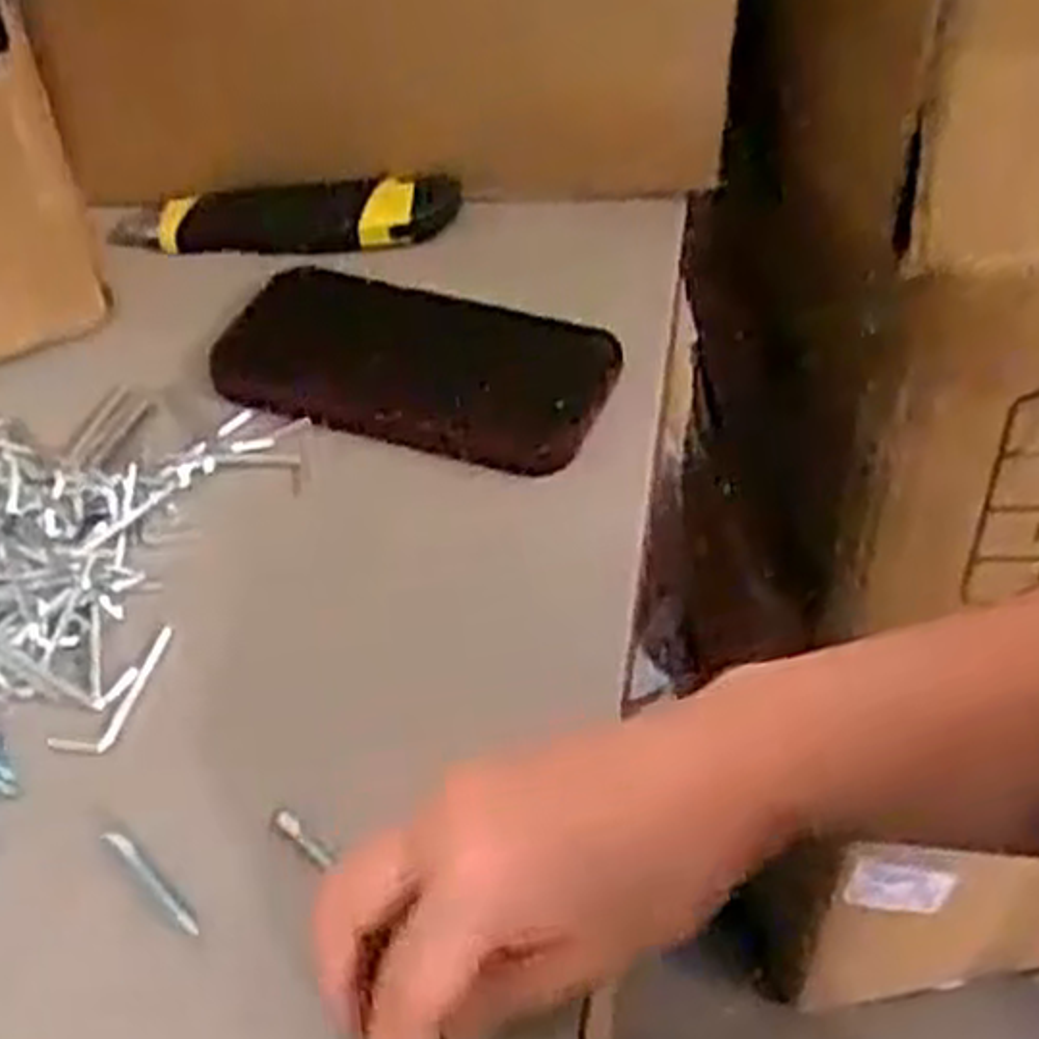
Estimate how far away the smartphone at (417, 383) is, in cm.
61.6
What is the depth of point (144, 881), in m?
0.469
